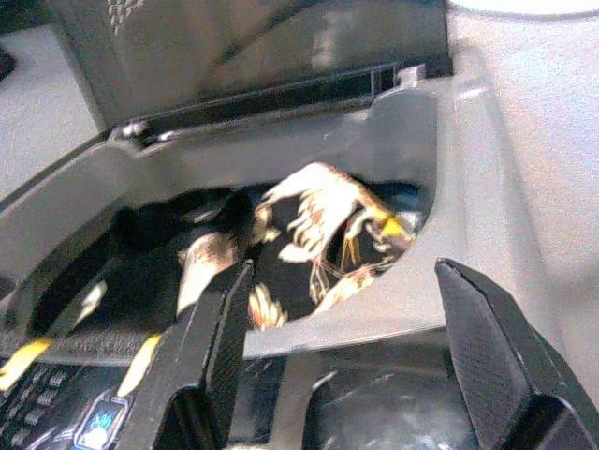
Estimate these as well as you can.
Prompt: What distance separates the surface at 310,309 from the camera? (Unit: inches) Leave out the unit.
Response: 11.2

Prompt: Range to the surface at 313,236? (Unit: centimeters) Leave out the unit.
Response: 32.6

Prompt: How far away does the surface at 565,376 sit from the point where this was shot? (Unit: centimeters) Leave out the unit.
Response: 6.6

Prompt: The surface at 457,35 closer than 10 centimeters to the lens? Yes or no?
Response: No.

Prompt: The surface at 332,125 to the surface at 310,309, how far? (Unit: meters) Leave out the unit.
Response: 0.190

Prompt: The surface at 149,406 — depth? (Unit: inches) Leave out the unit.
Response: 2.4

